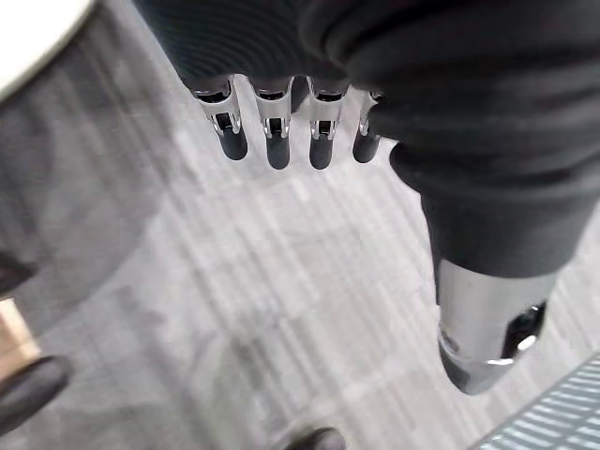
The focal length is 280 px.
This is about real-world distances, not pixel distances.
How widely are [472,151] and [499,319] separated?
6.7cm

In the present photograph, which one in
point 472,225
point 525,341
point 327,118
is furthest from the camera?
point 327,118

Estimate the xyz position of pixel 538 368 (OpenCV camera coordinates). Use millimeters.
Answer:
(567, 332, 696)

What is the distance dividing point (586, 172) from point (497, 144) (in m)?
0.02

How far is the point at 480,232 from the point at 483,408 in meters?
0.75

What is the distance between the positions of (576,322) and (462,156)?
104.0 cm

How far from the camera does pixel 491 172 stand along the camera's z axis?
0.07m

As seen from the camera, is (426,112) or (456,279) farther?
(456,279)

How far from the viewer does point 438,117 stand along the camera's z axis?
63mm

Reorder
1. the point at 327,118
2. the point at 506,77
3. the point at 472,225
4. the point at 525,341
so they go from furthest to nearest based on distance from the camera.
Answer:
the point at 327,118 > the point at 525,341 > the point at 472,225 > the point at 506,77

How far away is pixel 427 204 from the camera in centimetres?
8.5

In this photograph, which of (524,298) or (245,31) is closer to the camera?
(245,31)

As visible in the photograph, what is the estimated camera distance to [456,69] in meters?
0.06

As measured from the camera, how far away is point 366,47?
0.06m

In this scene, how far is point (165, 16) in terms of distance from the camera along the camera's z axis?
0.223 feet

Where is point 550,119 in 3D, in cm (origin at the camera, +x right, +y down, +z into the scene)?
(4.7, -2.2, 5.4)

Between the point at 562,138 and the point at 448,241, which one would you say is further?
the point at 448,241

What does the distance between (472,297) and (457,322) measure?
0.02 metres

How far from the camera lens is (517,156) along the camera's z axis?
0.06m

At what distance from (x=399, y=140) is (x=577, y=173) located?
0.04 meters

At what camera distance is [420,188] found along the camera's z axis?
81mm

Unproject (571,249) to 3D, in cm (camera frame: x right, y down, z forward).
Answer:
(7.4, 0.4, 7.9)

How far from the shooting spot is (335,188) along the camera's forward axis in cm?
61.0
